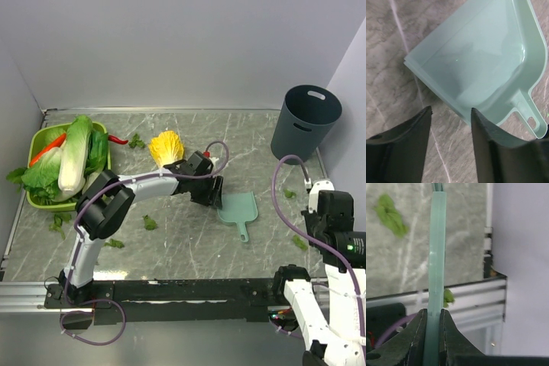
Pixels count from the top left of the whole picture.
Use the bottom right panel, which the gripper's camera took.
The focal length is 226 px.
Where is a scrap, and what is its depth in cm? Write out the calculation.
Position in the image: (391, 215)
Opposite edges: (379, 198), (401, 237)
Apparent size = √((401 − 379)² + (237 − 198)²) = 45 px
Real size ≈ 5.9 cm
Depth = focal length × real size / apparent size = 226 × 5.9 / 45 = 29.6 cm
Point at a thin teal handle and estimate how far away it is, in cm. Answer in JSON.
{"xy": [437, 234], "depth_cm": 13.3}
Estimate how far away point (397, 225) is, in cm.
31.0
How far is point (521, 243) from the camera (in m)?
0.37
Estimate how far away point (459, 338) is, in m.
0.09
